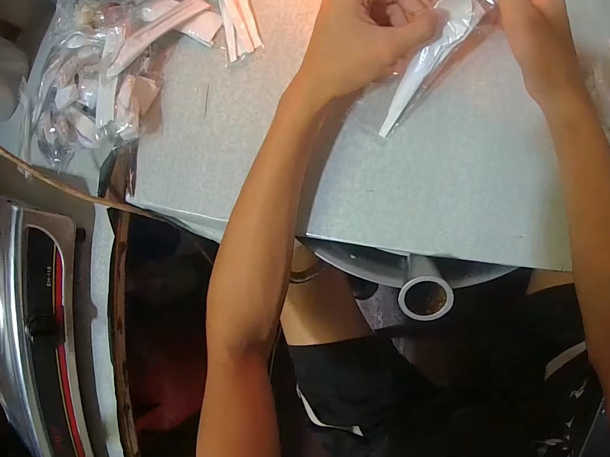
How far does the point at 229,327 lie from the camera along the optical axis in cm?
31.3

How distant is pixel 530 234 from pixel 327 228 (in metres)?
0.20

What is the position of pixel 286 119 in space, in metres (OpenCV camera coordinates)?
(-0.017, -0.087, 0.280)

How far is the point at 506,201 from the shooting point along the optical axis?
0.962 ft

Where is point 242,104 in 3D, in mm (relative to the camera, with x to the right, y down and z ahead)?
(-71, -128, 360)

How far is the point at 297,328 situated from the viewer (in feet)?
1.56

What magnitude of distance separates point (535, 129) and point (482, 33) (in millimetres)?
116

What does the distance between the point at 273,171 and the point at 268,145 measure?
0.075 ft

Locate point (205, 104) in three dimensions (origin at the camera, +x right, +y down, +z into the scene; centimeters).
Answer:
(-11.7, -13.3, 37.1)

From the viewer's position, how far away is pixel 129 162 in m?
0.39

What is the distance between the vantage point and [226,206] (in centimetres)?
36.3

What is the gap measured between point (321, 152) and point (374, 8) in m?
0.14

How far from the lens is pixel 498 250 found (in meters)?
0.29

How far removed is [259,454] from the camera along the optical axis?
0.25m

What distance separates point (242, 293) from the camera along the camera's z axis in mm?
308

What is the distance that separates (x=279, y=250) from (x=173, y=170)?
166mm

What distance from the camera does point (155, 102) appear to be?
386 millimetres
